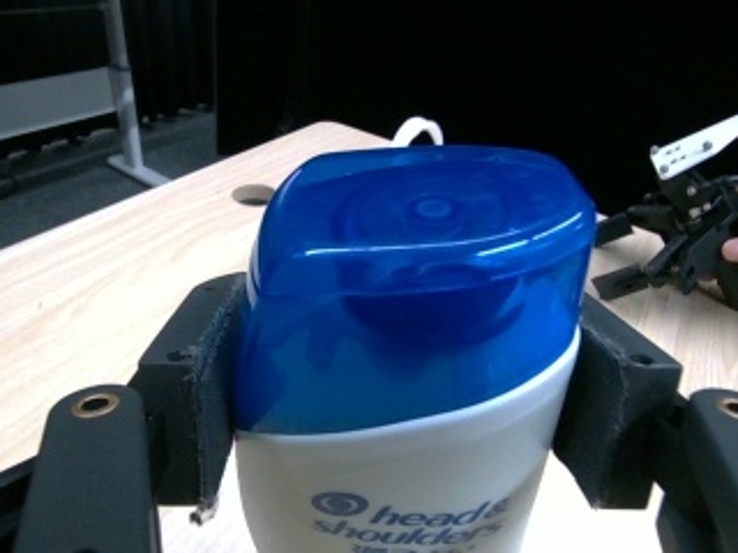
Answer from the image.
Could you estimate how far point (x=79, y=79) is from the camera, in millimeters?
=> Its depth is about 1524 mm.
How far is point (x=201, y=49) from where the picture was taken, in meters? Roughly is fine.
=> 2.19 m from the camera.
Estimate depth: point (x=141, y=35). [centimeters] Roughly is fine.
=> Point (x=141, y=35) sits about 193 cm away.
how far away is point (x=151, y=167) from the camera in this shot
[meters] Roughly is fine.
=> 1.84 m.
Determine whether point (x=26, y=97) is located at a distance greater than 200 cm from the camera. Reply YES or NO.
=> NO
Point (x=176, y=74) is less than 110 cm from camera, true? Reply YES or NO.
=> NO
